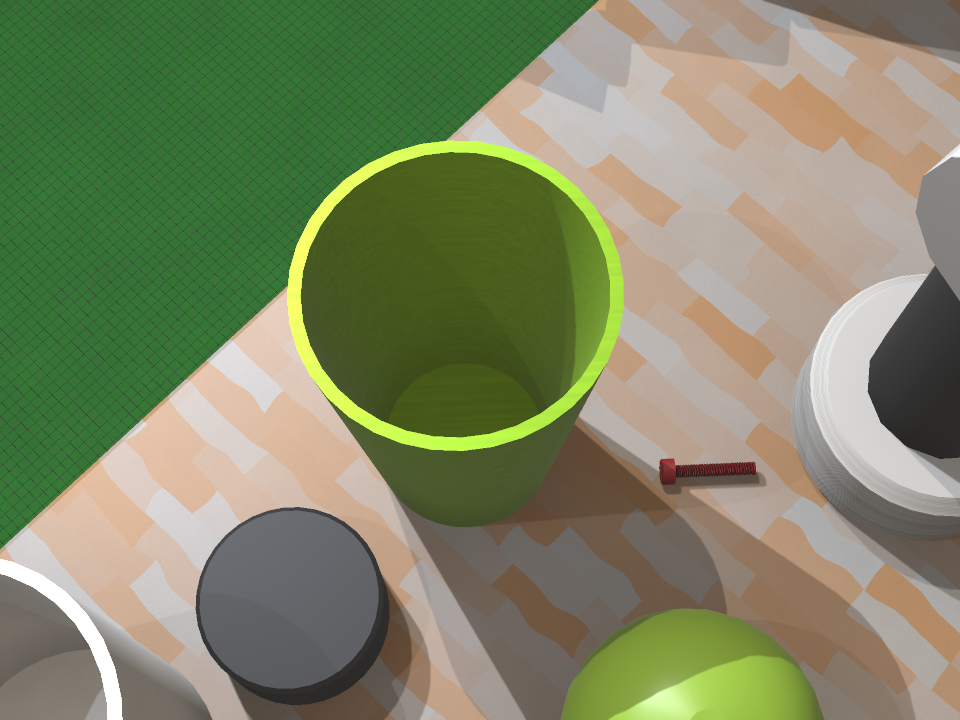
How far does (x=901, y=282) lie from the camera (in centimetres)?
40.2

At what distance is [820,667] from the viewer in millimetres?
399

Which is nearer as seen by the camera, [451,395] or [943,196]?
[943,196]

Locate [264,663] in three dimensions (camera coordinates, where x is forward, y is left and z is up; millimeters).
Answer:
(375, 57, -80)

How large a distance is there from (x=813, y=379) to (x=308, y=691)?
6.33 inches

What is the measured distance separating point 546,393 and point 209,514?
10.4 centimetres

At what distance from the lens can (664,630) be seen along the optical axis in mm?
351

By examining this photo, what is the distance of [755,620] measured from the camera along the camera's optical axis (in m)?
0.403

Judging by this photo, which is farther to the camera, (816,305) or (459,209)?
(816,305)

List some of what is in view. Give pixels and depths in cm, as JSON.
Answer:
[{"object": "cylinder", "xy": [293, 605], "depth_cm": 38.0}, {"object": "cup", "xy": [457, 320], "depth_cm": 40.2}]

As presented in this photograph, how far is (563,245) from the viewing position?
34.1 centimetres

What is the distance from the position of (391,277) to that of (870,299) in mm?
136

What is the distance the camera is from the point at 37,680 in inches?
15.56

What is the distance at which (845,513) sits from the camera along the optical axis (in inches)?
16.13

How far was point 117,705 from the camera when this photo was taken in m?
0.287

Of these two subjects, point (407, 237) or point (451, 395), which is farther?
point (451, 395)

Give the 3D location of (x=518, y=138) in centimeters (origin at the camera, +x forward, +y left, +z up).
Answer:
(45.8, -1.2, 7.1)

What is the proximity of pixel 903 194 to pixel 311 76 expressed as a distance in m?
0.982
